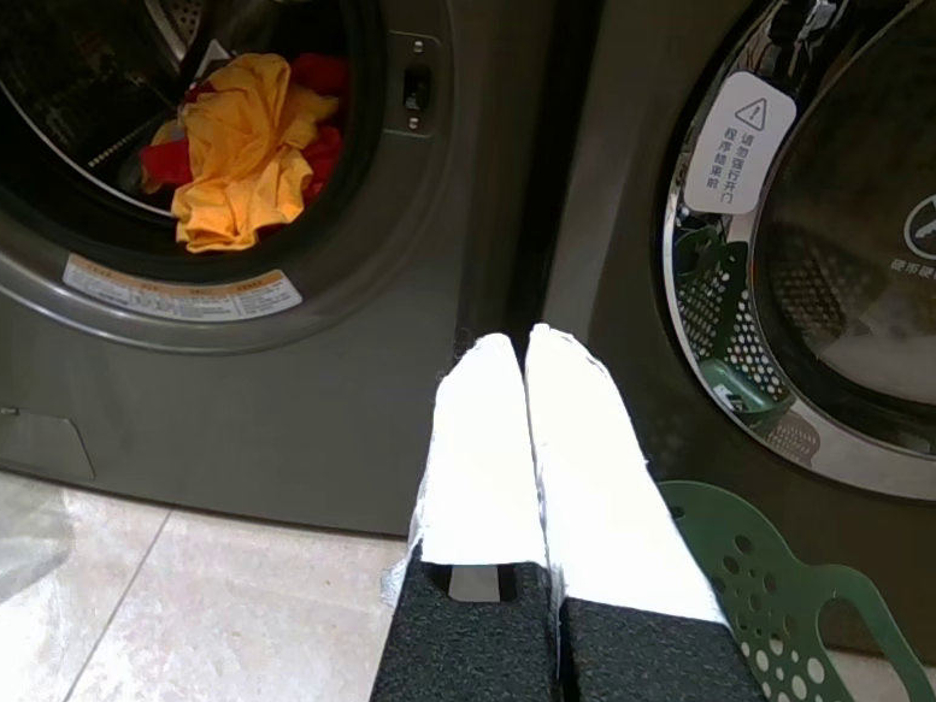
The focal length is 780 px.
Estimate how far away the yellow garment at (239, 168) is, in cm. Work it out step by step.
Real size ≈ 20.2 cm
Edge pixels: (213, 250), (276, 55)
Size in pixels = √((276 - 213)² + (250 - 55)²) = 205 px
Distance from the camera = focal length × real size / size in pixels = 780 × 20.2 / 205 = 76.9 cm
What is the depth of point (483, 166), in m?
0.620
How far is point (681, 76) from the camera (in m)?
0.516
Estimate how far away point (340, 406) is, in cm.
81.8
